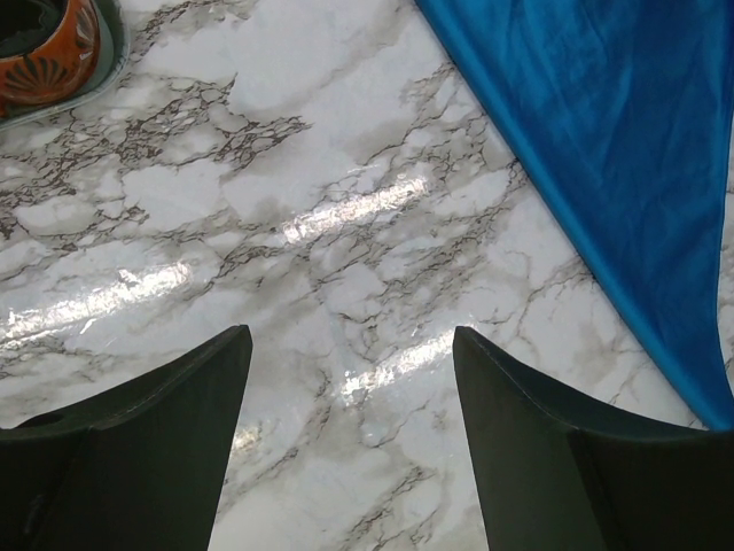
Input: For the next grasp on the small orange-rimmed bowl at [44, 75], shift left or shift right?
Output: Left
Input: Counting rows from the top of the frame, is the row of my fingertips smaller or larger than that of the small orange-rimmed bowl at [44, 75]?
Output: Larger
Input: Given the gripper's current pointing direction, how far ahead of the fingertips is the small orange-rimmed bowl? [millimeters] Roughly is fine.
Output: About 140 mm
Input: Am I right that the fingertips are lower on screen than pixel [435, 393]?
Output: No
